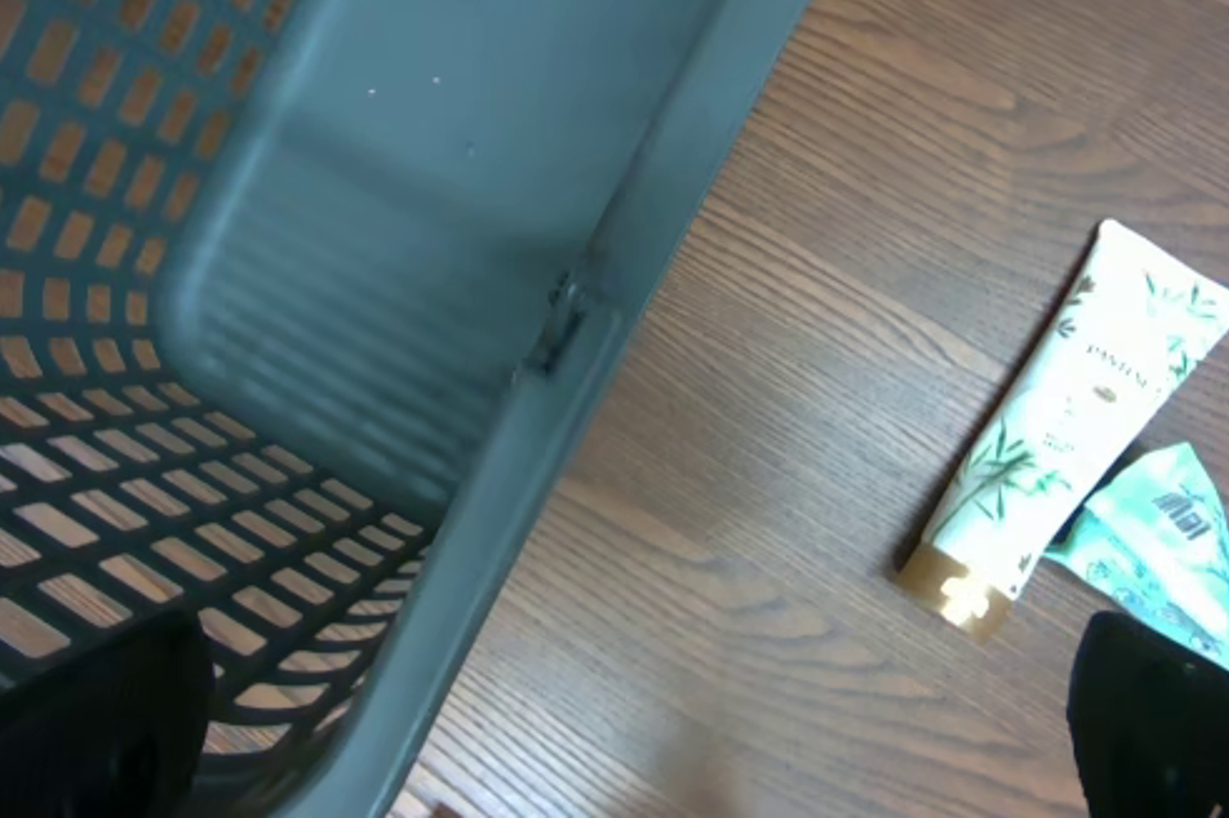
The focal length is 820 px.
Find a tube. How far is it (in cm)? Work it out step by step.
Location: (1145, 316)
Edges: (956, 623), (1176, 262)
Apparent size = √((1176 − 956)² + (623 − 262)²) = 423 px
Actual size ≈ 21.1 cm
Depth = focal length × actual size ÷ apparent size = 820 × 21.1 ÷ 423 = 40.9 cm
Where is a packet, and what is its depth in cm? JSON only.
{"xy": [1152, 546], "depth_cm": 37.8}
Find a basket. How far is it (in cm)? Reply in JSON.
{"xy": [271, 168], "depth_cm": 46.3}
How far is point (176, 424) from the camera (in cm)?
40.0
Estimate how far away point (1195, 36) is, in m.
0.409
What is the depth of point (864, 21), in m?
0.429
